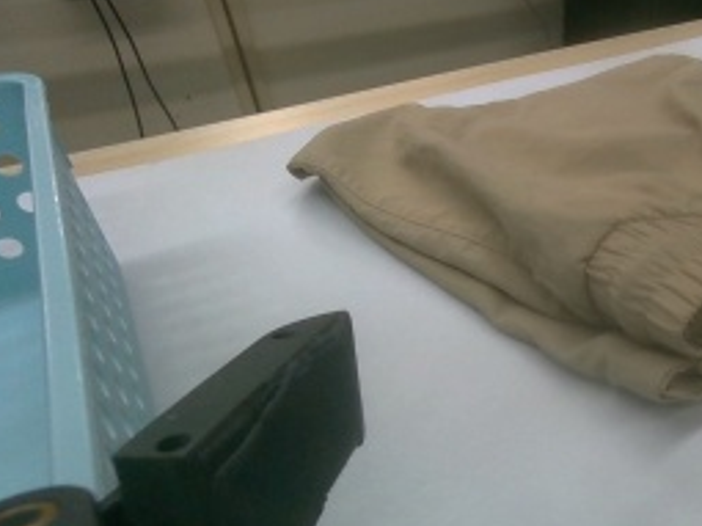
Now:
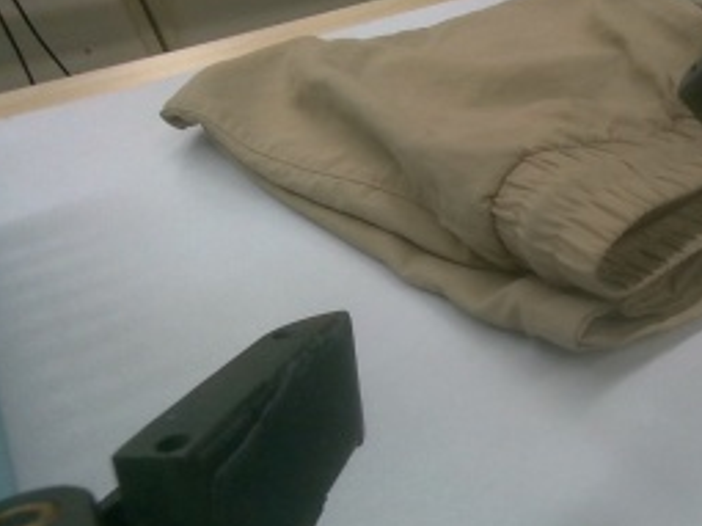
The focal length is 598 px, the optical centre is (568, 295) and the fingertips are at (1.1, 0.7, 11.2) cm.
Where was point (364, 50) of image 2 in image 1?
[463, 119]
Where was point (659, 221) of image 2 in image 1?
out of view
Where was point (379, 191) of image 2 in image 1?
[478, 246]
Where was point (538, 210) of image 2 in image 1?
[631, 274]
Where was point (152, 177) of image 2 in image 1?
[275, 220]
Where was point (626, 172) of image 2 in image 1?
out of view
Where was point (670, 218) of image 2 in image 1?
out of view
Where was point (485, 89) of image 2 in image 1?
[571, 158]
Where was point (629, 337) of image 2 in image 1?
out of view
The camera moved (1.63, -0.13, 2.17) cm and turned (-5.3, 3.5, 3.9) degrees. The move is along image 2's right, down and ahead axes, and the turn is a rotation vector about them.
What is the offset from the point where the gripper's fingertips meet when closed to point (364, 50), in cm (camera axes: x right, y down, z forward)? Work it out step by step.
In image 1: (463, 119)
Lens distortion: small
Corrected for the turn = (463, 119) rotated by (5.3, -3.5, -3.9) degrees = (407, 63)
Parallax in x = 407 - 364 = 43 px
Pixels from centre = 407 - 568 = -161 px
Depth = (focal length · move right - pixels from centre · move ahead) / parallax = (598 · 1.63 - (-161) · 2.17) / 43 = (974.74 - (-349.37)) / 43 = 1324.11 / 43 = 30.8 cm
Right of the camera = (x - centre x) · depth / focal length = (364 - 568) · 30.8 / 598 = -10.5 cm
Down from the camera = (y - centre y) · depth / focal length = (50 - 295) · 30.8 / 598 = -12.6 cm
Offset = (right, down, depth) - fingertips = (-10.5, -12.6, 30.8) - (1.1, 0.7, 11.2) = (-11.6, -13.3, 19.6) cm
Between the fingers? no
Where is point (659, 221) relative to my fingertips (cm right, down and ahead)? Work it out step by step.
In image 1: out of view, so can't triangulate
Estimated depth ≈ 19.2 cm
Right of the camera = (x - centre x) · depth / focal length = (659 - 568) · 19.2 / 598 = 2.9 cm
Down from the camera = (y - centre y) · depth / focal length = (221 - 295) · 19.2 / 598 = -2.4 cm
Offset = (right, down, depth) - fingertips = (2.9, -2.4, 19.2) - (1.1, 0.7, 11.2) = (1.8, -3.1, 8.0) cm
Between the fingers? no
